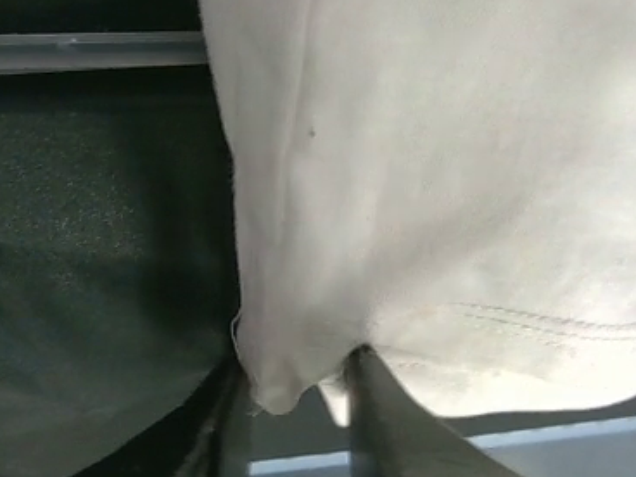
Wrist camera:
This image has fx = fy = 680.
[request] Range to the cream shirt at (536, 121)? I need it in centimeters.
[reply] ~11 centimeters
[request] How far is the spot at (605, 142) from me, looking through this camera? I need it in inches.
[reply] ~5 inches
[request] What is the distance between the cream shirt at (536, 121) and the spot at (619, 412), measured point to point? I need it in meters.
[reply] ~0.13 meters
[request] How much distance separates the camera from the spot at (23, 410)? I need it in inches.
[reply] ~6 inches
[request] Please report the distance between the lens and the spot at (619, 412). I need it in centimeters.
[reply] ~21 centimeters
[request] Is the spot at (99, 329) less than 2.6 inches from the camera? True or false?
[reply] False
